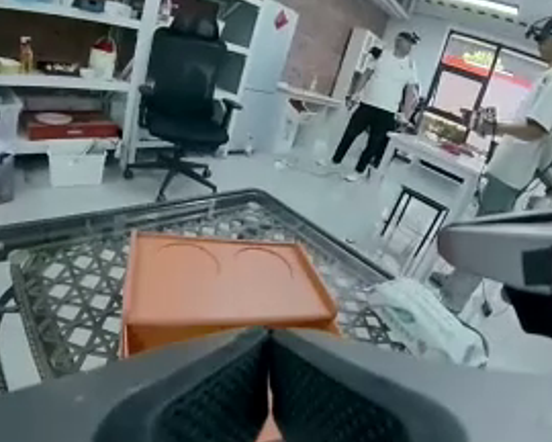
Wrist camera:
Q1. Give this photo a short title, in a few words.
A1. Gripper over a box in a crate

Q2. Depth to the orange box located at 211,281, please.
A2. roughly 0.36 m

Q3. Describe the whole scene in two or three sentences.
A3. A gripper with dark, textured fingers points at an orange box sitting in a dark lattice-bottomed crate, with a crumpled pale item near the crate's right side. Behind it is a bright room with a black office chair, white shelves holding assorted items and a brick wall. Two people in light-coloured tops stand near a white table on the right.

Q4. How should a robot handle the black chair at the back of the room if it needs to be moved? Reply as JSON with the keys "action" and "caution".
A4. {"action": "push it slowly so it rolls on its casters", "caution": "it can swivel and roll, so keep it clear of the shelves"}

